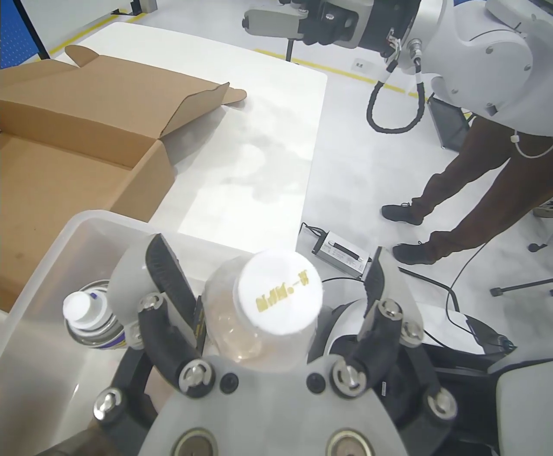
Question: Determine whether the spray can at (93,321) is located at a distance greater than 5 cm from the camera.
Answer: Yes.

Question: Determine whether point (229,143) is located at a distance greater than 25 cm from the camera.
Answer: Yes.

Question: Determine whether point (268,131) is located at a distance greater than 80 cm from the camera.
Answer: No.

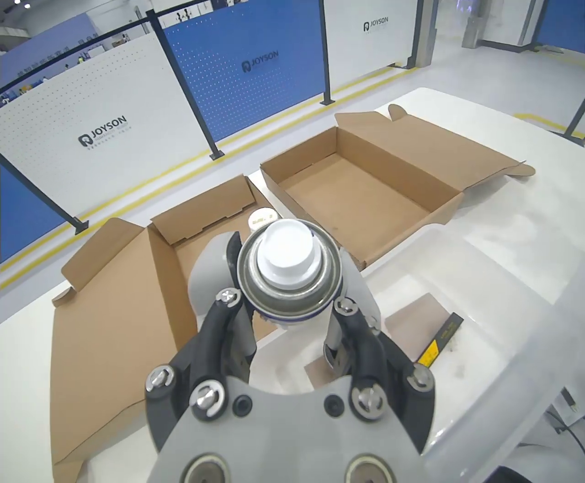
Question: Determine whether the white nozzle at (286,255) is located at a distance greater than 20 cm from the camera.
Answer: No.

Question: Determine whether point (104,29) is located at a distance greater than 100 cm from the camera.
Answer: Yes.

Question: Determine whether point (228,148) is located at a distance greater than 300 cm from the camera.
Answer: No.

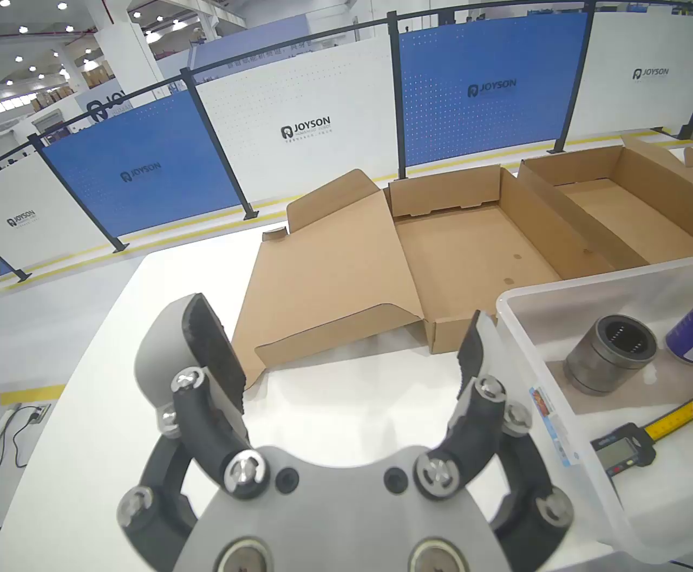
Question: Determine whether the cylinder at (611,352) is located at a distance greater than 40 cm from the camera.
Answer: No.

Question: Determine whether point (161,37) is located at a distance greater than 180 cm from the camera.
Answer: Yes.

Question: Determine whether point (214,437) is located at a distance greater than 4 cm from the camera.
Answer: Yes.

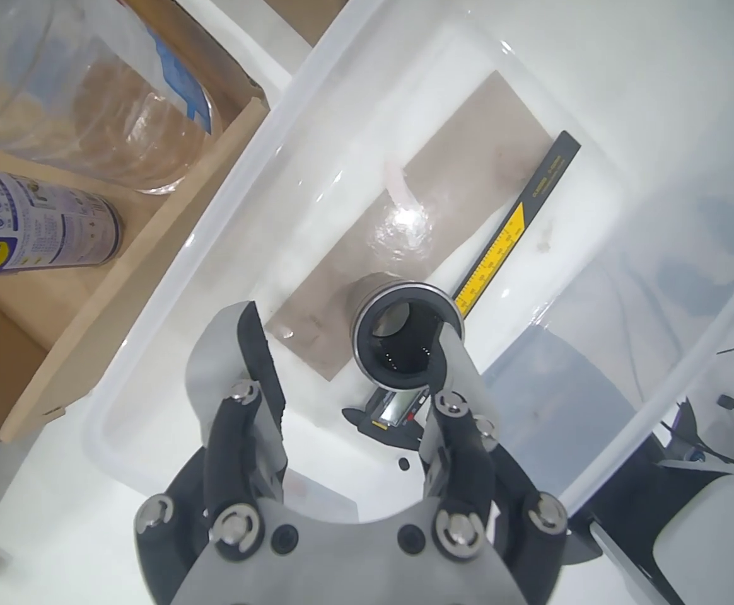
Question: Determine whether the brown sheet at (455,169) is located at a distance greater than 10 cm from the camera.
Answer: Yes.

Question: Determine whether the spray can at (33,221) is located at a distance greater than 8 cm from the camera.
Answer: Yes.

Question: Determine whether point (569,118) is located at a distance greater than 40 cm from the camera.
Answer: No.

